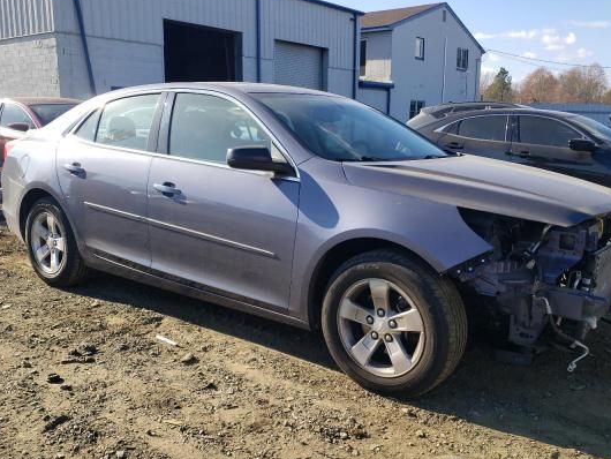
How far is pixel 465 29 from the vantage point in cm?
4121

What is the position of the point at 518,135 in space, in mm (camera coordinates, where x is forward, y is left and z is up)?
(8719, -3061, 1352)

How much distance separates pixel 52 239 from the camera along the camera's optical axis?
5176mm

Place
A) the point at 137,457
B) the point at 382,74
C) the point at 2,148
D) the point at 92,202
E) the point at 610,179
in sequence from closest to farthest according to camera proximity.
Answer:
the point at 137,457 → the point at 92,202 → the point at 610,179 → the point at 2,148 → the point at 382,74

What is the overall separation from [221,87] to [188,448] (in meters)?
2.48

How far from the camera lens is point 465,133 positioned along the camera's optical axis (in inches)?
357

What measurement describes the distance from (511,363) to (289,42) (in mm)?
20585

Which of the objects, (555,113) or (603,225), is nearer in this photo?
(603,225)

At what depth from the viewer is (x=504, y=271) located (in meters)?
3.24

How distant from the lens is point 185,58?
24.3 m

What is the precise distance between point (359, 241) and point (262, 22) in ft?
62.8

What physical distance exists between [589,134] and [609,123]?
4.03 meters

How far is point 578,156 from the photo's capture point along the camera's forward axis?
26.9 feet

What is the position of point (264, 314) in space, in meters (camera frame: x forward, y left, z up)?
(3.85, 0.26, -0.53)

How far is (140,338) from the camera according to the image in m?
4.24

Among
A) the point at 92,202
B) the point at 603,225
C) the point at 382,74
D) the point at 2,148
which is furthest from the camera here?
the point at 382,74

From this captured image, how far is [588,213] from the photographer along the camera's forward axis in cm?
309

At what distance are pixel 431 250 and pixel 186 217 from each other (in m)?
1.74

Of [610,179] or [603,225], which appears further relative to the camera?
[610,179]

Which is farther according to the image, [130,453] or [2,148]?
[2,148]

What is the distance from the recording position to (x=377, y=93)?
98.0 ft

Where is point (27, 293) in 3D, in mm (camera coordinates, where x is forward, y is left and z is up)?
(5160, 2312, -533)

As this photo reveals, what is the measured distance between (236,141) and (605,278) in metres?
2.41
